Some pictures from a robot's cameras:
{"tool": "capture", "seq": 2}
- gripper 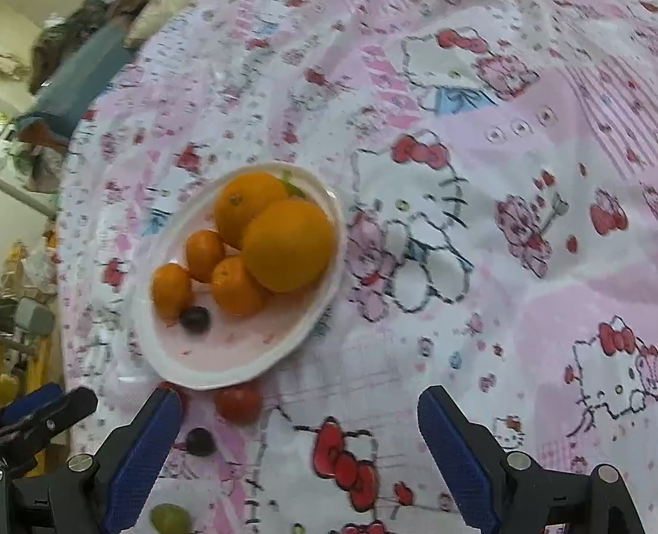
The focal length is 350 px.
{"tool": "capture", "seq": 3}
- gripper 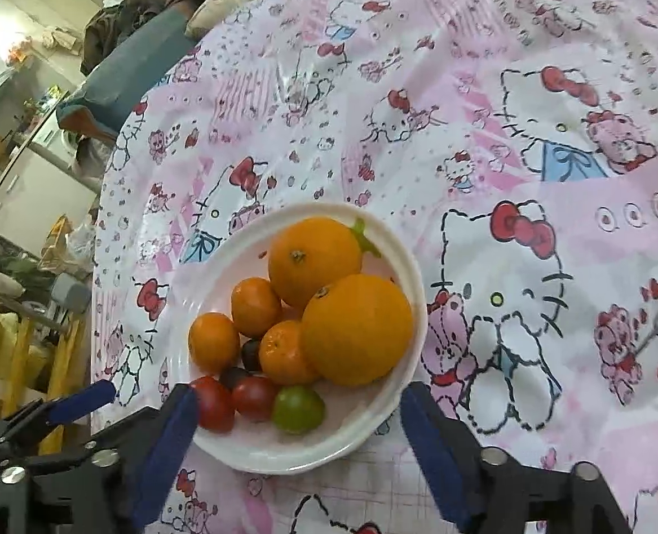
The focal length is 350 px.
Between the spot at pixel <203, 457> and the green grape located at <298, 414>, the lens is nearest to the green grape located at <298, 414>.
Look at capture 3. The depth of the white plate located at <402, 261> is 0.211 meters.
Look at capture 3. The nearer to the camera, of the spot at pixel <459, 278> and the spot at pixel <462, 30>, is the spot at pixel <459, 278>.
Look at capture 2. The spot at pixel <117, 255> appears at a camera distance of 0.341 meters.
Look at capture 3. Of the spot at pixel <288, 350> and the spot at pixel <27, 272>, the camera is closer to the spot at pixel <288, 350>.
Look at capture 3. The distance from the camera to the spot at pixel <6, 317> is 1.290 meters.
